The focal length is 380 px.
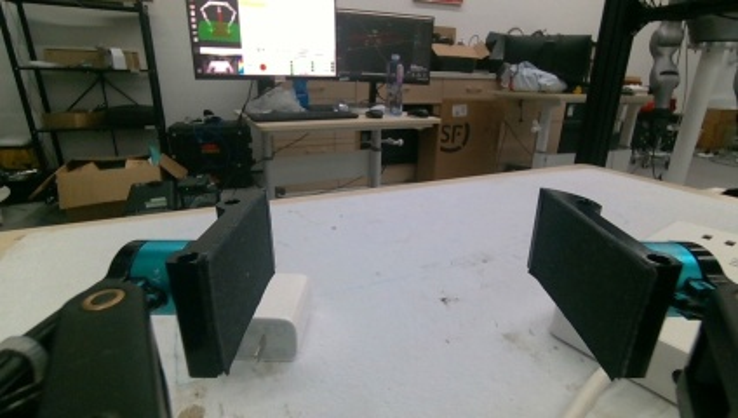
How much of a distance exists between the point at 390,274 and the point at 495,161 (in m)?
2.759

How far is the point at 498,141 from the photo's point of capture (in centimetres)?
282.3

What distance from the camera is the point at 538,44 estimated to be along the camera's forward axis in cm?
282.7

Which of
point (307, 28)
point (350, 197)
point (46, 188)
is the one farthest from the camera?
point (46, 188)

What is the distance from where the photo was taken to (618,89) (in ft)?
4.392

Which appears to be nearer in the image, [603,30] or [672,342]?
[672,342]

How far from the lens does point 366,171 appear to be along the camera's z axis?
7.000ft

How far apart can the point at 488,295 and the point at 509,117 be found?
276.6 cm

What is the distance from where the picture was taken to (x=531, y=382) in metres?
0.195

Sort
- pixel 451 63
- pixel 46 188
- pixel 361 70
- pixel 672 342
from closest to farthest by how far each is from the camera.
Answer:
1. pixel 672 342
2. pixel 361 70
3. pixel 46 188
4. pixel 451 63

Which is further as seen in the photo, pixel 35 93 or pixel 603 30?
pixel 35 93

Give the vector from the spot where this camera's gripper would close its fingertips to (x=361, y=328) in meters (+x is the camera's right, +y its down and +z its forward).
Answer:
(-0.015, 0.066, 0.120)

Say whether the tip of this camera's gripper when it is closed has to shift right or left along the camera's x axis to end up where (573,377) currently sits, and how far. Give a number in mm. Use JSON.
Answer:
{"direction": "right", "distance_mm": 98}

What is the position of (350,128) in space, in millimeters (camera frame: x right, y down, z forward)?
(-75, -321, 1506)

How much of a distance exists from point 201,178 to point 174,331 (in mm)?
1636

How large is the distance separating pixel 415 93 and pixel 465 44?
1.111 meters

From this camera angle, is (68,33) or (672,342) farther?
(68,33)

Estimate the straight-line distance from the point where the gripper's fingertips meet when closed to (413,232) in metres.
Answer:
0.267

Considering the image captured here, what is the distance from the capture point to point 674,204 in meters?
0.480

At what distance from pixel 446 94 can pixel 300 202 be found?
2585mm

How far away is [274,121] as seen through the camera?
1456 millimetres

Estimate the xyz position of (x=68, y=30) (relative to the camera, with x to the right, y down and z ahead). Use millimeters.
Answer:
(-1977, -1172, 2465)

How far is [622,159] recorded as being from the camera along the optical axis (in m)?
2.499

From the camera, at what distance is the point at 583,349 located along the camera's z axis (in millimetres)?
213

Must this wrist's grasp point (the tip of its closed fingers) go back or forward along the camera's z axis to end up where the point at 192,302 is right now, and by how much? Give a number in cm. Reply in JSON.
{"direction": "back", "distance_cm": 4.3}

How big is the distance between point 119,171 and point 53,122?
0.899 metres

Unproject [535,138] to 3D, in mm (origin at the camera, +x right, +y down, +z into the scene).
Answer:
(1143, -485, 2600)
